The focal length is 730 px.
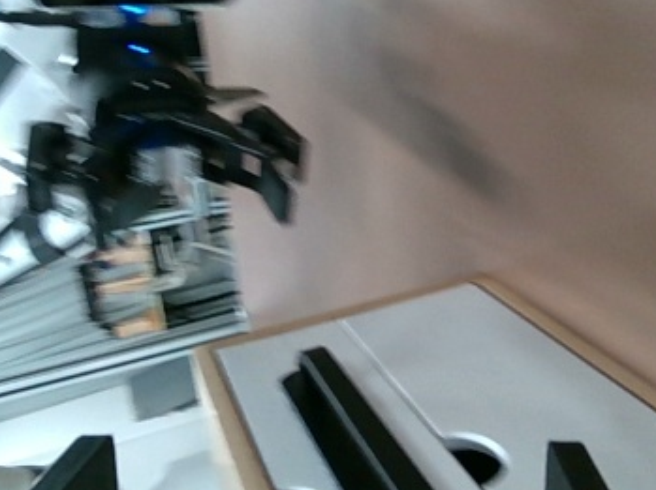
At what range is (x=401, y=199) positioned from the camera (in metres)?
0.629

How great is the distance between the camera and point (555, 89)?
0.380 metres

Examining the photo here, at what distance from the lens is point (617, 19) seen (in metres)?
0.320

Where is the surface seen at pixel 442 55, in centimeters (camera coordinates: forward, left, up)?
(49.5, -8.0, 13.2)

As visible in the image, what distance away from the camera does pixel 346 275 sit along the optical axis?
836 millimetres

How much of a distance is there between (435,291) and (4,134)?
0.309m

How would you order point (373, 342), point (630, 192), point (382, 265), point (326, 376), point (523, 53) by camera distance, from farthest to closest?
point (382, 265)
point (373, 342)
point (523, 53)
point (326, 376)
point (630, 192)

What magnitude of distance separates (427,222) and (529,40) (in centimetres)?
21.9

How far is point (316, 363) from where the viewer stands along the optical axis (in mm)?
383

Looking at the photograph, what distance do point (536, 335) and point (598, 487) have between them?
293 millimetres

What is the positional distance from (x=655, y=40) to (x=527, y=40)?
0.331 feet

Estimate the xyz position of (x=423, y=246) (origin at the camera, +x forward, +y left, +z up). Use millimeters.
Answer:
(603, -80, -1)

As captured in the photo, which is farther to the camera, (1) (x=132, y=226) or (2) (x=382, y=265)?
(2) (x=382, y=265)

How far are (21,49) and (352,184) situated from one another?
1.172 ft

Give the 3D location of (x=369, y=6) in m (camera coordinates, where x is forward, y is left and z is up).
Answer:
(0.596, -0.035, 0.200)

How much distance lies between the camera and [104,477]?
0.150 meters

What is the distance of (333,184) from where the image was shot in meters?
0.806

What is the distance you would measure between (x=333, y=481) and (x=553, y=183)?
0.201m

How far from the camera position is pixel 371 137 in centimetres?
66.0

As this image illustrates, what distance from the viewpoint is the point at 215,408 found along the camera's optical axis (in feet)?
1.288

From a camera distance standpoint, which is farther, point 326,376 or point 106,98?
point 106,98

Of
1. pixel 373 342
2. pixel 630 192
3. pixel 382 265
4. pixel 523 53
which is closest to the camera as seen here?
pixel 630 192

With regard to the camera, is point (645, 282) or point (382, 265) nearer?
point (645, 282)
